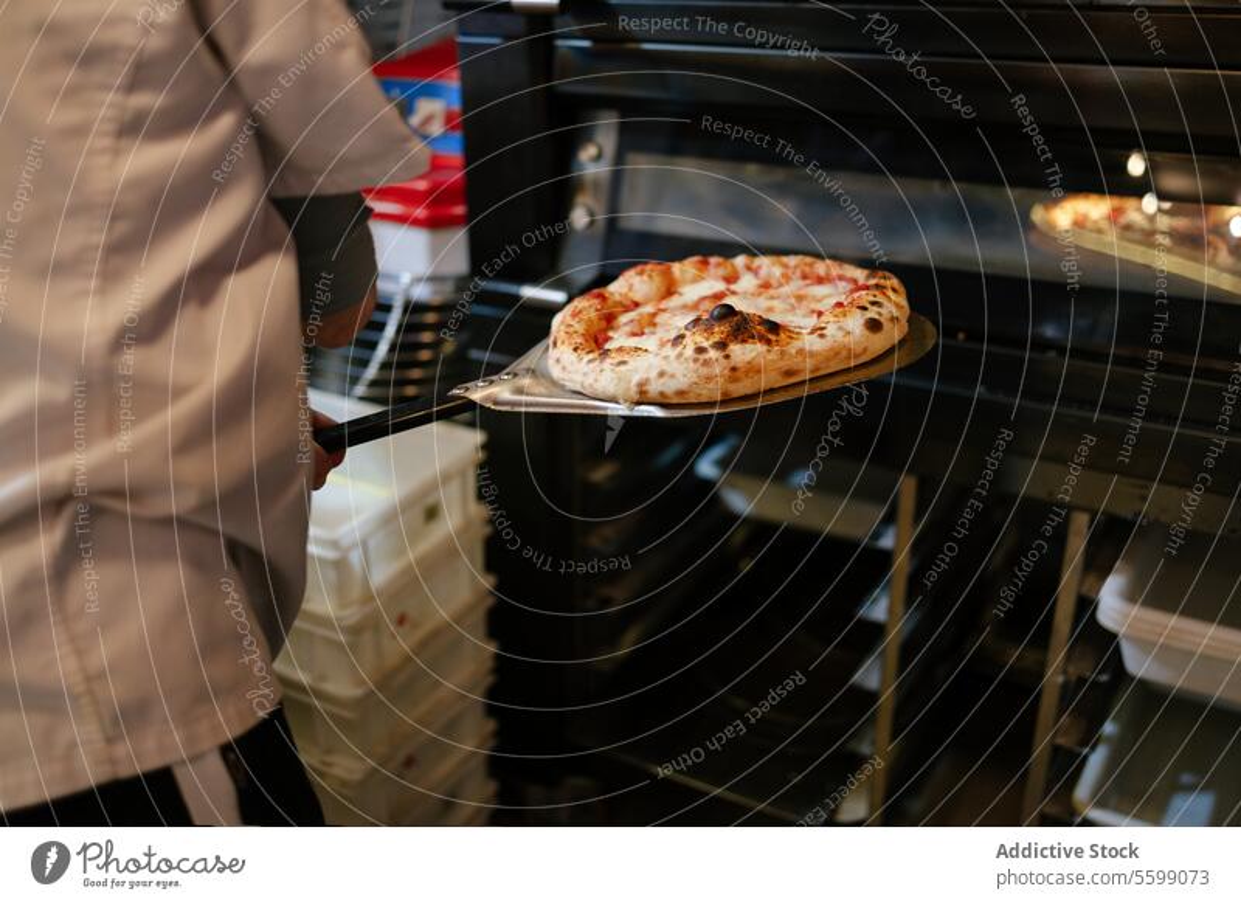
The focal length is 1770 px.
Q: Looking at this picture, how long is the baked pizza at <725, 328> in cm?
A: close to 30 cm
Q: Please tell me the depth of the baked pizza at <725, 328> as seen from the camera. I need it in cm.
A: Depth: 142 cm.
Q: How far does the pizza peel at <557, 397> lie from the point of view of this shot in cm?
A: I'd estimate 140 cm.
